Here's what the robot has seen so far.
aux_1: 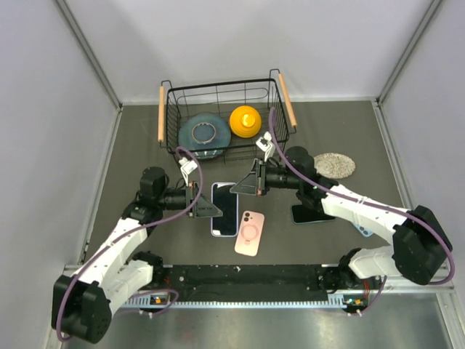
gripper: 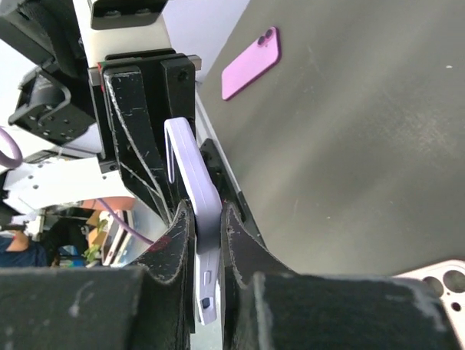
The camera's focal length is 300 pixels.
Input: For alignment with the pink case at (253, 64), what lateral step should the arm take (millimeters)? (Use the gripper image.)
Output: 63 millimetres right.
